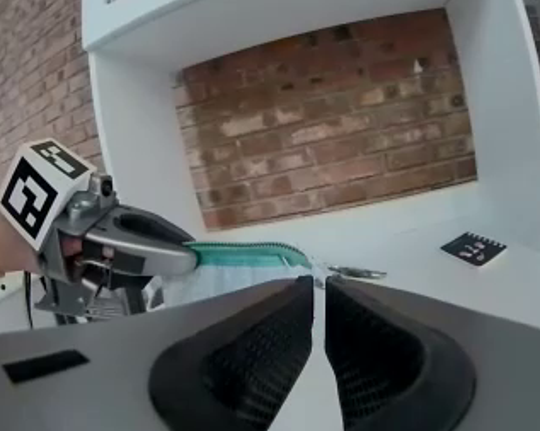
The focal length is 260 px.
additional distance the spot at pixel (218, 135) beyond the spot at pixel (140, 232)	15.7 in.
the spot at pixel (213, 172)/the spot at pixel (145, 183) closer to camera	The spot at pixel (145, 183).
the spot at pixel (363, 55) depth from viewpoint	20.5 in.
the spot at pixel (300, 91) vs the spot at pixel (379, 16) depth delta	6.7 in.
